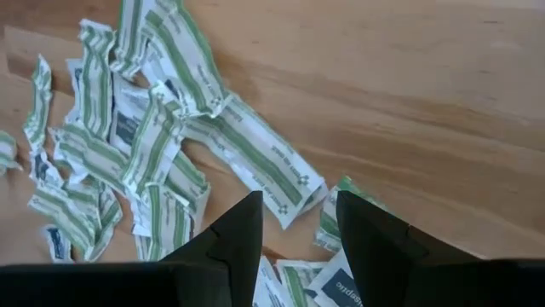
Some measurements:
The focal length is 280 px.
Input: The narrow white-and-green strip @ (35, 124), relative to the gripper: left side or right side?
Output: Left
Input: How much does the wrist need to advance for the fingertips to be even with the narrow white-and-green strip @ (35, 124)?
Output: 16.4 centimetres
